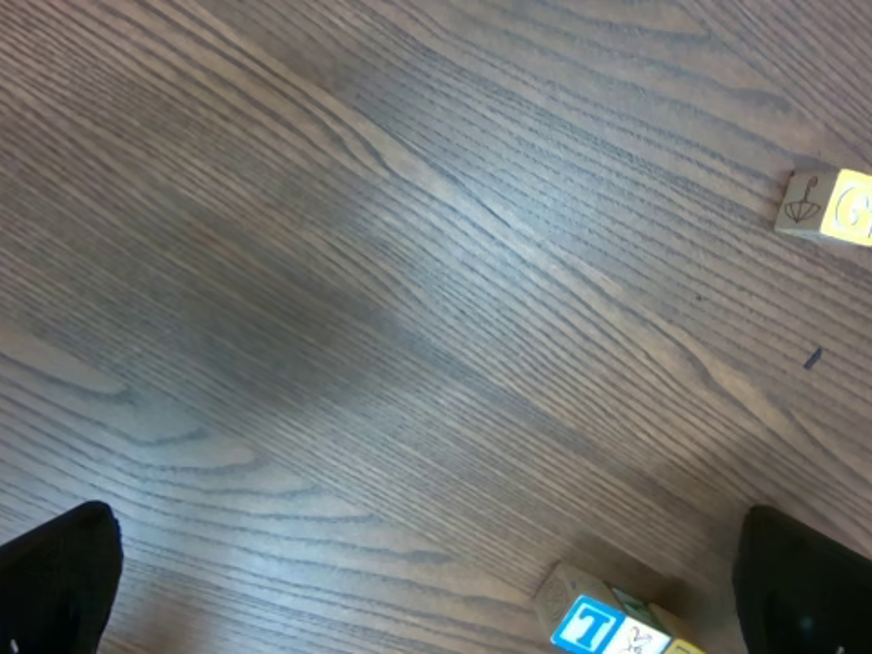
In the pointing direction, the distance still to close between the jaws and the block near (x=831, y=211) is one hundred ninety-eight millimetres.
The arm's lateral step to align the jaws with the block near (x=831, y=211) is one hundred ninety-one millimetres right.
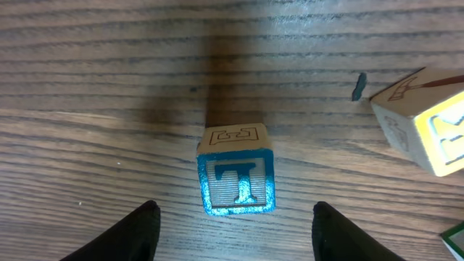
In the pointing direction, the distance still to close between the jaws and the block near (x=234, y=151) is seven millimetres.
